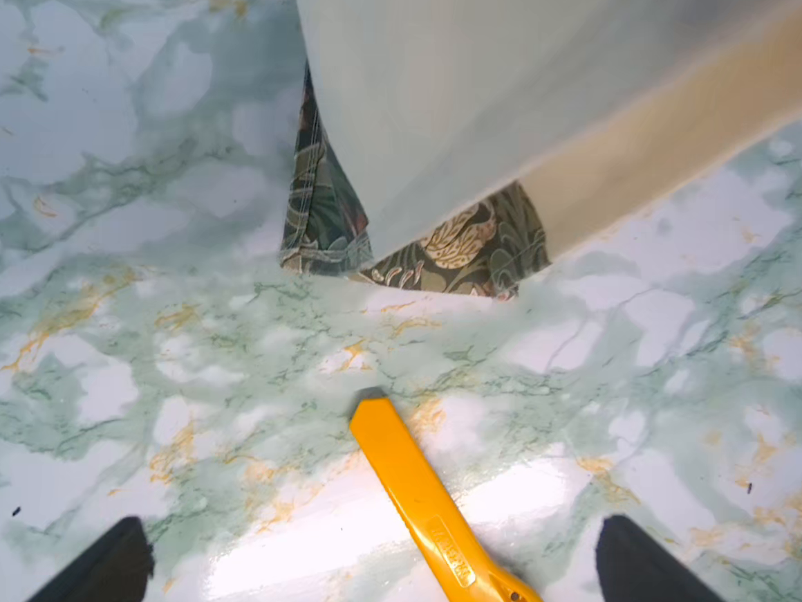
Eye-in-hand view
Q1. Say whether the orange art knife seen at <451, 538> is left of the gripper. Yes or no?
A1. no

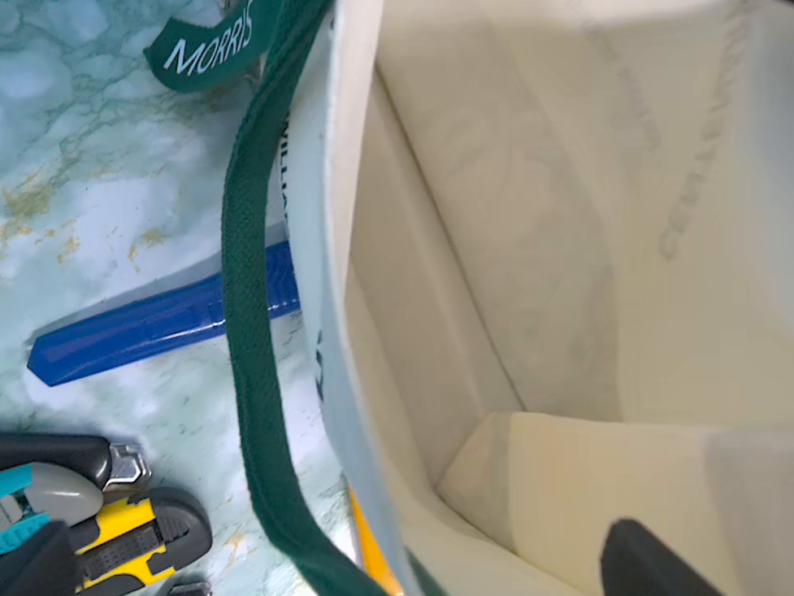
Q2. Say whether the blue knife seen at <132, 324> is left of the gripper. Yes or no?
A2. yes

